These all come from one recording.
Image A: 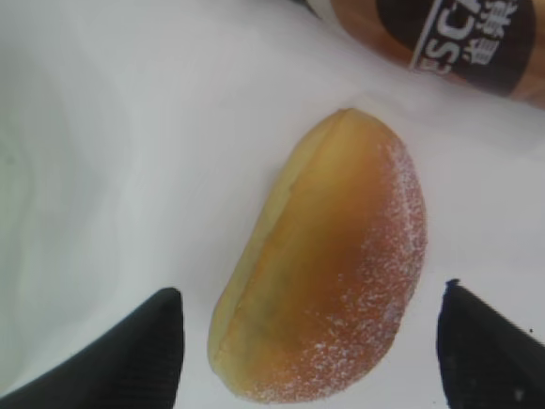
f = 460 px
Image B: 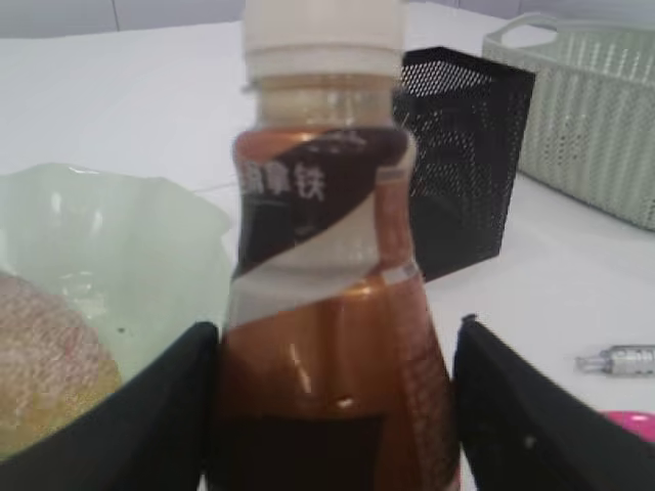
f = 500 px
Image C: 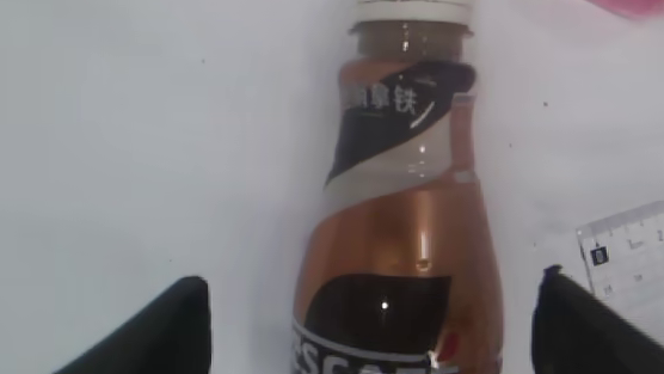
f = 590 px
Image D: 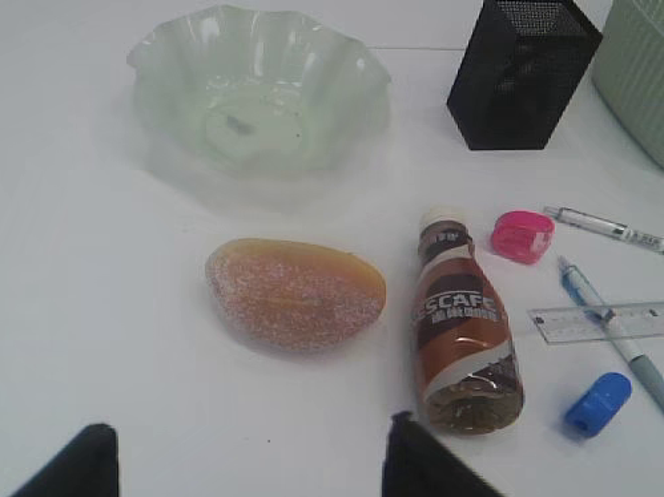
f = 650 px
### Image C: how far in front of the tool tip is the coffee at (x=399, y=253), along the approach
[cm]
2

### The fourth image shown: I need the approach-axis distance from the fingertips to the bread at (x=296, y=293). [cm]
26

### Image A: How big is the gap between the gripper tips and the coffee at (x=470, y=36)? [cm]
9

